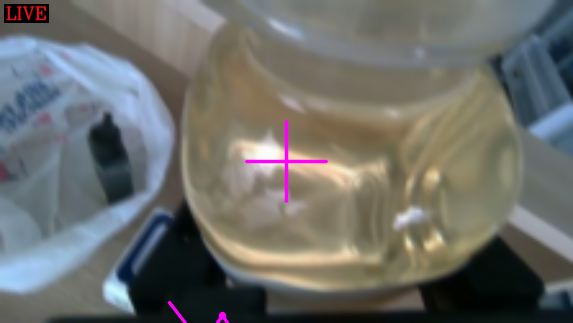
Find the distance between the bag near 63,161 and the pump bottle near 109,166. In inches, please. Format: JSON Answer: {"estimate_in": 5.2}
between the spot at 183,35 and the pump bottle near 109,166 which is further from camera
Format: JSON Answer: {"estimate": "spot at 183,35"}
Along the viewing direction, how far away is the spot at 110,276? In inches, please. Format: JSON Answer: {"estimate_in": 12.9}
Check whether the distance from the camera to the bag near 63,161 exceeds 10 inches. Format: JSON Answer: {"estimate": true}
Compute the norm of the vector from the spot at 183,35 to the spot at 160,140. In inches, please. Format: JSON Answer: {"estimate_in": 9.2}
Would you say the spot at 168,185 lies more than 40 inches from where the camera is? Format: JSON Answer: {"estimate": false}
